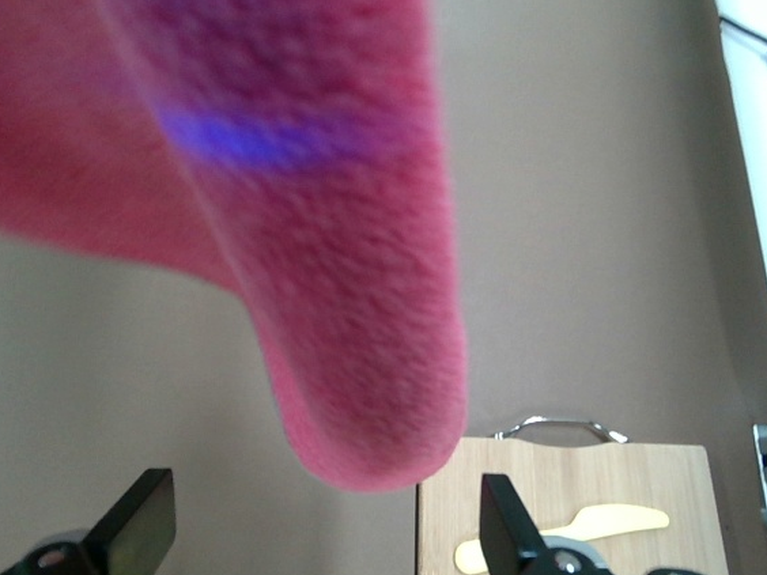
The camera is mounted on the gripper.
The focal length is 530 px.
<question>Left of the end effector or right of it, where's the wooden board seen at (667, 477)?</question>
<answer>Right</answer>
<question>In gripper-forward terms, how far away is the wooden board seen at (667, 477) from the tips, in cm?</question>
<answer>25 centimetres</answer>
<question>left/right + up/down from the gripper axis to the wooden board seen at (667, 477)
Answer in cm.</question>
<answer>Right 26 centimetres / down 12 centimetres</answer>
